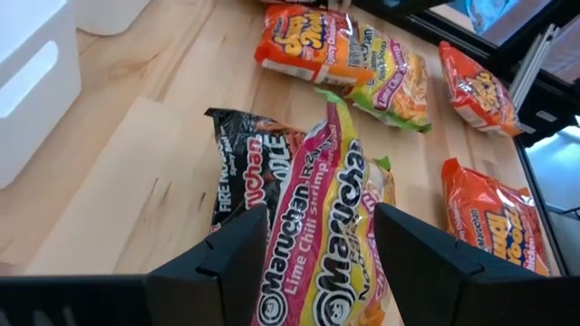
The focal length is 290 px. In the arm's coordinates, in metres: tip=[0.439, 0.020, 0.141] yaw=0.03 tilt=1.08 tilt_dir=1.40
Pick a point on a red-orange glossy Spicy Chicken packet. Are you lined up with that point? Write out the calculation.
Red-orange glossy Spicy Chicken packet: pixel (309, 49)
Going straight down, the gripper lands at: (288, 251)
Gap right in the picture ≈ 0.027 m
Gap up in the picture ≈ 0.231 m
Picture right, in the arm's axes = (cos(yaw), sin(yaw)) = (cos(0.03), sin(0.03)) = (1.000, 0.030)
Picture up, in the arm's axes = (-sin(yaw), cos(yaw)) = (-0.030, 1.000)
Move = gap right * picture right + gap up * picture up = 0.027 * (1.000, 0.030) + 0.231 * (-0.030, 1.000) = (0.020, 0.232) m
New position = tip + move = (0.439, 0.020) + (0.020, 0.232) = (0.459, 0.252) m
Length of the move = sqrt(0.020^2 + 0.232^2) = 0.233 m
Lined up (within 0.02 m)? 0.233 >= 0.02, so no
